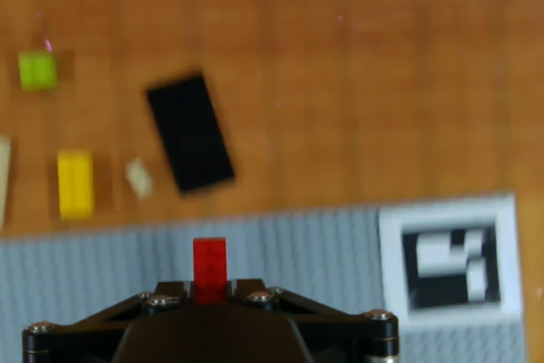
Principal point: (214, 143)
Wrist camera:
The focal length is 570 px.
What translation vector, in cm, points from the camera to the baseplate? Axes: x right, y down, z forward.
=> [-10.4, 7.5, 31.1]
